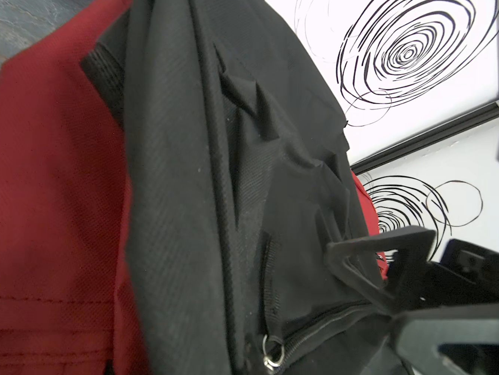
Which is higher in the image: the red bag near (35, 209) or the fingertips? the red bag near (35, 209)
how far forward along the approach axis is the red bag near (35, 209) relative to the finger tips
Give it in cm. 2.7 centimeters
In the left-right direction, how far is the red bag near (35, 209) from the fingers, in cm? 7.7 centimeters left
